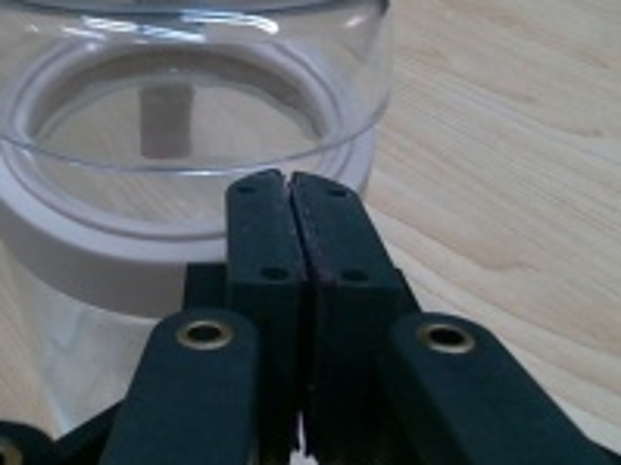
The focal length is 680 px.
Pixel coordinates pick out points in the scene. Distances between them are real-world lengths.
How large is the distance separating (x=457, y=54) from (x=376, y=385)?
29.1 centimetres

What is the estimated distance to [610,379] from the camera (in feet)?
0.719

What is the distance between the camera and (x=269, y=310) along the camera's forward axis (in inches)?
3.13

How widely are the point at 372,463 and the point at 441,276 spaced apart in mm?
162

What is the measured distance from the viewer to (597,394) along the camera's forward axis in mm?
214

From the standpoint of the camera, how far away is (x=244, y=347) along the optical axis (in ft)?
0.232

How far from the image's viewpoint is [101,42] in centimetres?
11.9

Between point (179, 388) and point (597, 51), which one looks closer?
point (179, 388)

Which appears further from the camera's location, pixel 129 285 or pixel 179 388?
pixel 129 285

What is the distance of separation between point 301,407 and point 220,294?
17 mm

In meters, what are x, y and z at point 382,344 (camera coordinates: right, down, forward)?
(0.008, 0.012, 0.076)

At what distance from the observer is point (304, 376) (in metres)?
0.084

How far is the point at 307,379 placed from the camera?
0.274 feet

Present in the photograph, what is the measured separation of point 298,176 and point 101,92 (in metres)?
0.042

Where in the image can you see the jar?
[179, 126]

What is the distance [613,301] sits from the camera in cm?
24.2

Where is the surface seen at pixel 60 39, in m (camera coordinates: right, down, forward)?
(-0.045, -0.035, 0.117)

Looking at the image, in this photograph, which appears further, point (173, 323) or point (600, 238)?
point (600, 238)
